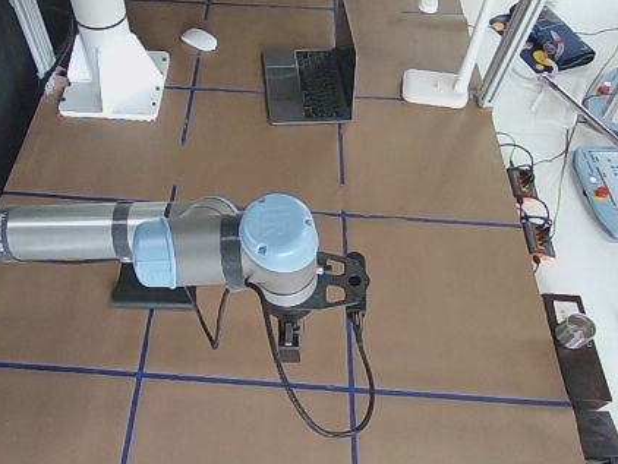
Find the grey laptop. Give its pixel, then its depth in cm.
(318, 84), 149.5 cm
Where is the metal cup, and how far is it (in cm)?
(577, 330), 109.2 cm
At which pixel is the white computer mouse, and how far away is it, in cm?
(202, 40), 157.0 cm
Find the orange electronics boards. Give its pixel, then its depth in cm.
(538, 232), 128.8 cm
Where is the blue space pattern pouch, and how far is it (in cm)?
(551, 44), 171.9 cm
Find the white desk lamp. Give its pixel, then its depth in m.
(419, 88), 1.454 m
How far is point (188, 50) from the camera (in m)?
1.58
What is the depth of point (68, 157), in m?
1.34
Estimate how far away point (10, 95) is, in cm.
150.8
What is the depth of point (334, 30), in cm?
161.5
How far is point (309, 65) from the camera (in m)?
1.53
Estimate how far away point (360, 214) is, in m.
1.24
